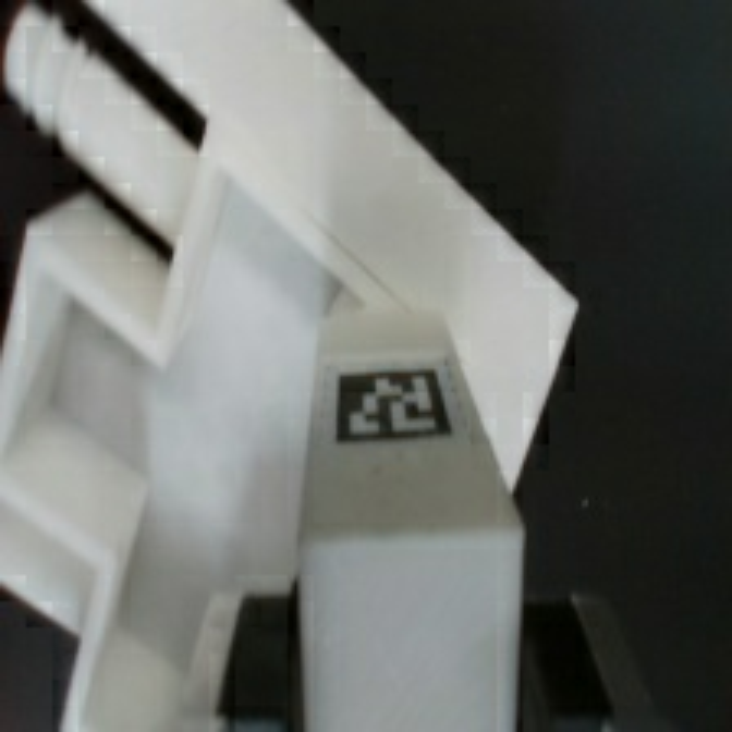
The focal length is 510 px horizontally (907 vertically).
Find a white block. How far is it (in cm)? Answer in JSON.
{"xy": [413, 540], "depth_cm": 6.6}
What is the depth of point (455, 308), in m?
0.128
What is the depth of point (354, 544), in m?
0.066
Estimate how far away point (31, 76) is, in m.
0.124
